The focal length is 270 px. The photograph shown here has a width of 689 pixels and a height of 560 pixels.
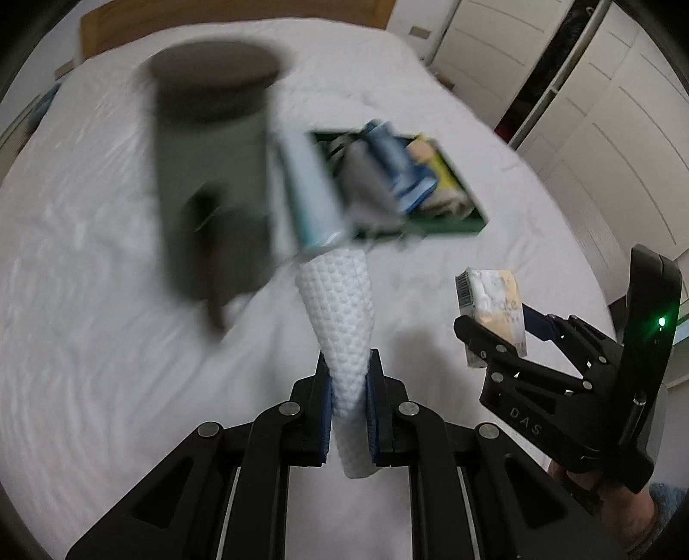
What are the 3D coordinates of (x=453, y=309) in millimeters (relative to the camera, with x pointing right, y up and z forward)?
(138, -22, 313)

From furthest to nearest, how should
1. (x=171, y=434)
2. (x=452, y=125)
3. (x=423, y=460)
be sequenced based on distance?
(x=452, y=125) → (x=171, y=434) → (x=423, y=460)

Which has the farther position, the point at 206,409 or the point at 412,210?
the point at 412,210

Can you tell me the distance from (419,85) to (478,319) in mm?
890

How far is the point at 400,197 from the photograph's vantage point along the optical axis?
13.12 inches

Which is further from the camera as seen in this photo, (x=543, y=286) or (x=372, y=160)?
(x=543, y=286)

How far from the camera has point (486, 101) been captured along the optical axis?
1.134 meters

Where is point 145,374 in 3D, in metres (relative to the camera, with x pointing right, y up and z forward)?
(-0.193, -0.082, 0.198)

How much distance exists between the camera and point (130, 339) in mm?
206

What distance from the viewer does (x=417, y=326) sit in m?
0.290

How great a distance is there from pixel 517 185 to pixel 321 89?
20.58 inches

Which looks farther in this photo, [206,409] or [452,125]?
[452,125]

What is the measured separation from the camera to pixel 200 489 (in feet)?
0.138

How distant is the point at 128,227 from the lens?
0.252 m

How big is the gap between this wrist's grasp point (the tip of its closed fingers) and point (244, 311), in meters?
0.156

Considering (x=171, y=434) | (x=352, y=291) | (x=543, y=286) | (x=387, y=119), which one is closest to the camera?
(x=352, y=291)

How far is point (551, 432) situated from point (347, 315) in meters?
0.122

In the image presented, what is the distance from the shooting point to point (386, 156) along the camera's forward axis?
33.8 cm

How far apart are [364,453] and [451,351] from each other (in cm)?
22.4

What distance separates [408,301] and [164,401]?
28.2cm

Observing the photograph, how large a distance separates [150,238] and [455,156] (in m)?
0.564

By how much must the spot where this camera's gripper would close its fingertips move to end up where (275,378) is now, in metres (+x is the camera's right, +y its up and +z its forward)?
(-0.063, -0.046, 0.102)

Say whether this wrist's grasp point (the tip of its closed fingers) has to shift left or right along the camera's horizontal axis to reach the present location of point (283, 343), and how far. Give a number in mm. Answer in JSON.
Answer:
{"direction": "left", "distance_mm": 58}

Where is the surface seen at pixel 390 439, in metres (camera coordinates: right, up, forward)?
(0.013, -0.042, 0.066)

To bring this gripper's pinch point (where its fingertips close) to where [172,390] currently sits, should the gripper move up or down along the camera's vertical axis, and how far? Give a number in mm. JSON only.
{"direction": "down", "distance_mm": 58}

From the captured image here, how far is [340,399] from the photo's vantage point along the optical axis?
0.321 feet

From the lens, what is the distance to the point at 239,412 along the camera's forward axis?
0.691ft
